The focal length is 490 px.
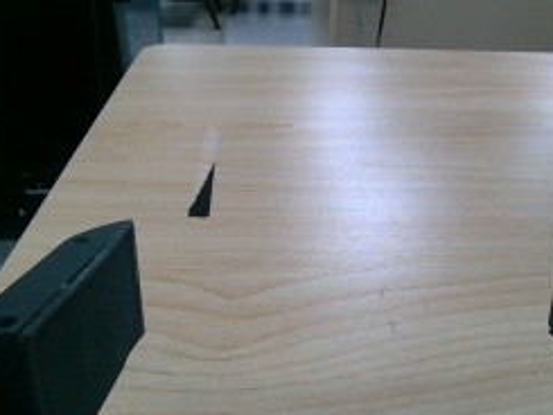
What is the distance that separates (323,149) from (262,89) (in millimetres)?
109

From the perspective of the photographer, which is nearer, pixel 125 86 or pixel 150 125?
pixel 150 125

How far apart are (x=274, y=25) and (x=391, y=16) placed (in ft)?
5.826

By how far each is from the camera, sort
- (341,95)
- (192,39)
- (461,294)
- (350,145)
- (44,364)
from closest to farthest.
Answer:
(44,364)
(461,294)
(350,145)
(341,95)
(192,39)

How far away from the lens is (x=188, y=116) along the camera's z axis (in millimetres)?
333

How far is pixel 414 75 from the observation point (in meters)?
0.417

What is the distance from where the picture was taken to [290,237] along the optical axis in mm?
219

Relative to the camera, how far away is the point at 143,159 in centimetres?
28.1

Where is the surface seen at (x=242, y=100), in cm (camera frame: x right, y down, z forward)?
(-2.4, -7.8, 36.1)

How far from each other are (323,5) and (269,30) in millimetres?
1540

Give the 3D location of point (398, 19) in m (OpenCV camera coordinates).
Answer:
(0.375, -0.579, 1.494)

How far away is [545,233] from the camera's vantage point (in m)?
0.225

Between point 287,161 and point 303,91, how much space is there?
117 mm

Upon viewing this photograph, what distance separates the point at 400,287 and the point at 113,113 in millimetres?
233

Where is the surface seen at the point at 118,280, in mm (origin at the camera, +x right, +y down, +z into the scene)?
(-28, 13, 89)

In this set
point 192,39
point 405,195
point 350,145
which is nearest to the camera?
point 405,195

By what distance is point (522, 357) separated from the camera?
0.534ft

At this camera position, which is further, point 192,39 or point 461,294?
point 192,39

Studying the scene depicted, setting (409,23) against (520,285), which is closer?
(520,285)

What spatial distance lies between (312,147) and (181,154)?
7.7 centimetres

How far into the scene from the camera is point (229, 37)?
2908mm

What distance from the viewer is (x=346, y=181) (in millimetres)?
263

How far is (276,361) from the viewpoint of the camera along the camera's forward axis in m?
0.162
